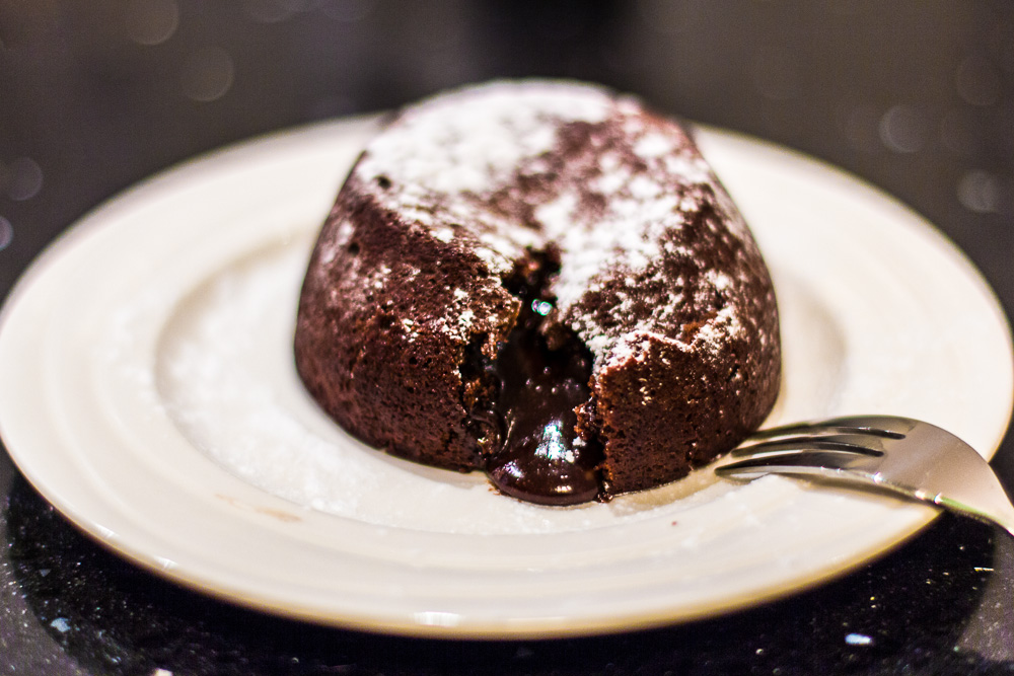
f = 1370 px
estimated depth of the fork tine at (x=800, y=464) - 8.1 in
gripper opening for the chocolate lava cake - 3.1 in
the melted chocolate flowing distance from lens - 8.7 in
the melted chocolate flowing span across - 0.7 in
